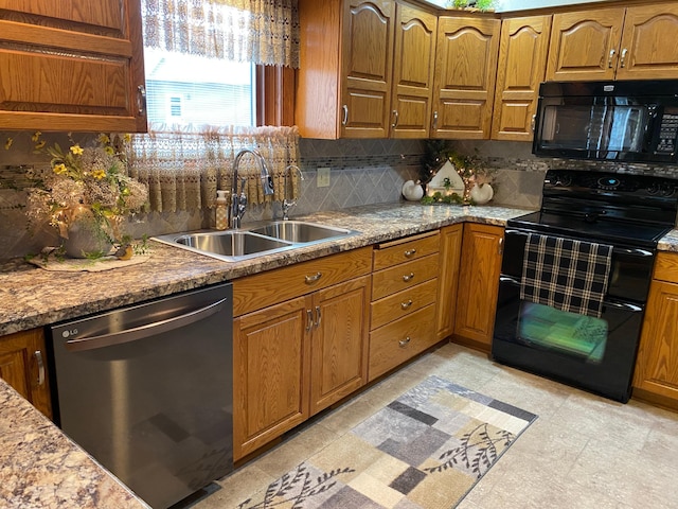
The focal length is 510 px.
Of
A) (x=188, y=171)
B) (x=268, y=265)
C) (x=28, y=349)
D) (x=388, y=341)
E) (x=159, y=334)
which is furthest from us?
(x=388, y=341)

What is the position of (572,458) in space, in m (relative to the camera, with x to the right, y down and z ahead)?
(1.07, 0.93, 2.33)

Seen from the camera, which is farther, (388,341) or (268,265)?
(388,341)

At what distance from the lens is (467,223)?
3.28 metres

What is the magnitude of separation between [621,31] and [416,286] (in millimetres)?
1850

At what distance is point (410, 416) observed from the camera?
8.62 ft

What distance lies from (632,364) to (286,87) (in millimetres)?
2416

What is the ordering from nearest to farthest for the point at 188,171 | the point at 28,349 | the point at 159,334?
1. the point at 28,349
2. the point at 159,334
3. the point at 188,171

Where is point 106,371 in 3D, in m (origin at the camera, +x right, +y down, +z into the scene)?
(-0.72, 0.36, 1.58)

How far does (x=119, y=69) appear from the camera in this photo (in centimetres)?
175

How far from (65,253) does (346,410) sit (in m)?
1.54

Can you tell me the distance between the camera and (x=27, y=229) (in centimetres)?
195

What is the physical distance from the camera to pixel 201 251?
6.87ft

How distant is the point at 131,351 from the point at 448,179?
2.70 meters

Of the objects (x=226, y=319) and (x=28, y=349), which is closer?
(x=28, y=349)

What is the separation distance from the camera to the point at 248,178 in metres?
2.65

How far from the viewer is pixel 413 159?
387 cm

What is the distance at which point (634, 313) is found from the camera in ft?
8.82

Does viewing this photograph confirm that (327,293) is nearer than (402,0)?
Yes

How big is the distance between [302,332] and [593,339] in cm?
172

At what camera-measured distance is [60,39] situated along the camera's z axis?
1.59 m

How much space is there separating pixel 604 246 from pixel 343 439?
171 cm

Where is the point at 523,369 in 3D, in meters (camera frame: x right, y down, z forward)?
(1.16, 0.72, 3.18)
